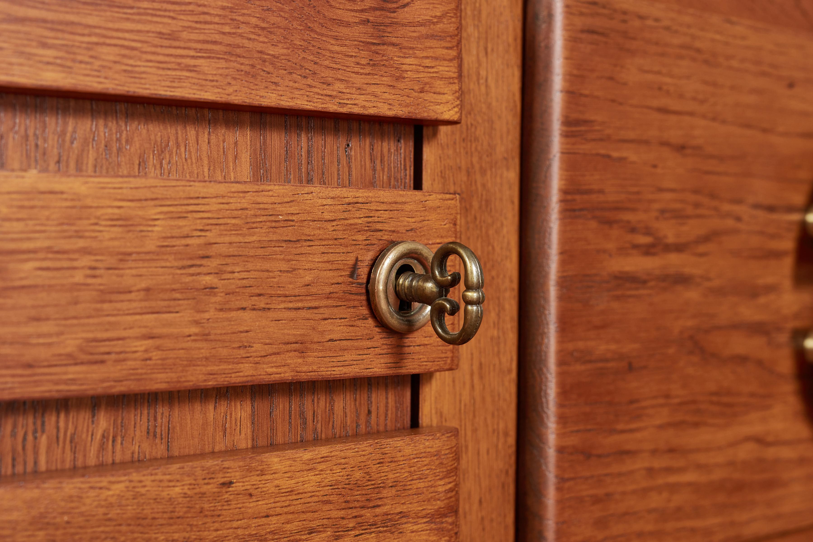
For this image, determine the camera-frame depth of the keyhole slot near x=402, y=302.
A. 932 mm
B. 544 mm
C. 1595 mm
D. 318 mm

D. 318 mm

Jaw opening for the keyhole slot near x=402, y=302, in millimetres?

7 mm.

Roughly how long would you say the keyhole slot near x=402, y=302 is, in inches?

0.6 in.

